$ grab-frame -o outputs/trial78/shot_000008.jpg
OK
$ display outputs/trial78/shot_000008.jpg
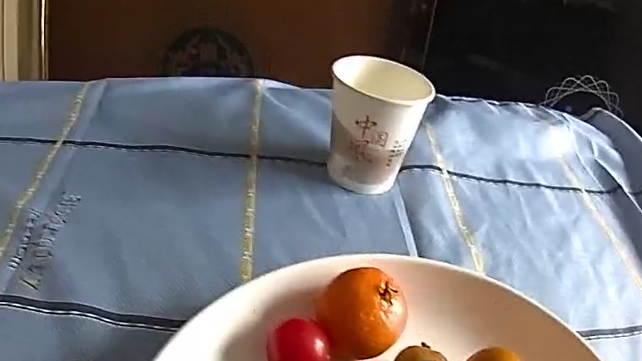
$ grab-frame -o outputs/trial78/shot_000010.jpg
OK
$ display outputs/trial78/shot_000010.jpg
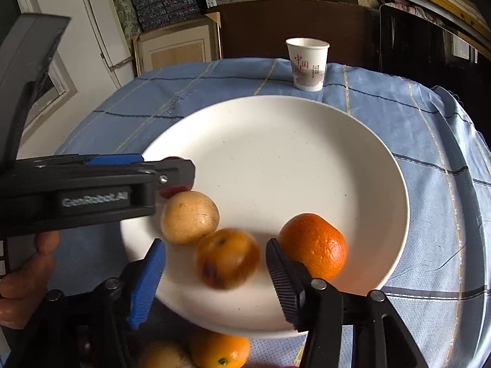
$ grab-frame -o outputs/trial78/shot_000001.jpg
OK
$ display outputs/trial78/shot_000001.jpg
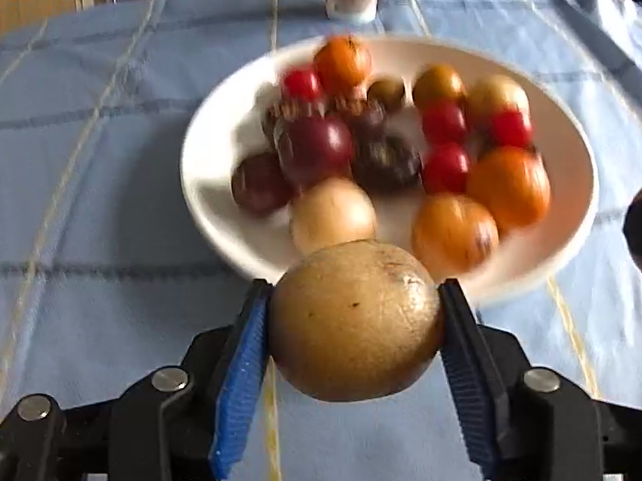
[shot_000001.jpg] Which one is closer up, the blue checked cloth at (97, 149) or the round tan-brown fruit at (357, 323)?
the round tan-brown fruit

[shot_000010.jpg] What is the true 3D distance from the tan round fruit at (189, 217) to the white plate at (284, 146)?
They're about 13.8 cm apart.

